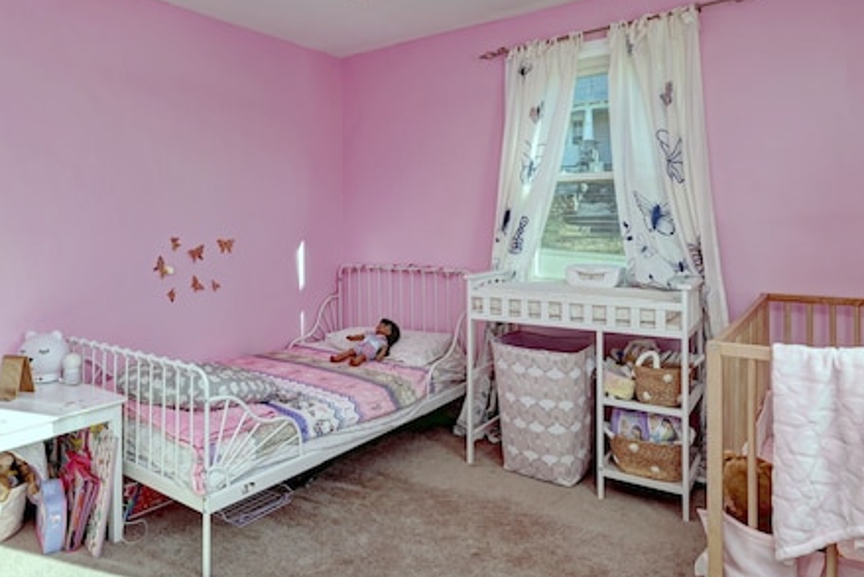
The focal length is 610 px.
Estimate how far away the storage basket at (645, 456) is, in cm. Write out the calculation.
Edge pixels: (610, 454), (681, 463)
Real span ~ 33.3 cm
Span in the image = sqrt((681 - 610)**2 + (463 - 454)**2) = 72 px
Distance from the camera = focal length * real span / span in the image = 610 * 33.3 / 72 = 282.1 cm
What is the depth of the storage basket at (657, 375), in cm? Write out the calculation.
Edge pixels: (655, 351), (655, 405)
Real span ~ 25.2 cm
Span in the image = 405 - 351 = 54 px
Distance from the camera = focal length * real span / span in the image = 610 * 25.2 / 54 = 284.7 cm
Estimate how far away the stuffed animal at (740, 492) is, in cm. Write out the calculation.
Edge pixels: (744, 454), (744, 524)
Real span ~ 20.8 cm
Span in the image = 524 - 454 = 70 px
Distance from the camera = focal length * real span / span in the image = 610 * 20.8 / 70 = 181.3 cm
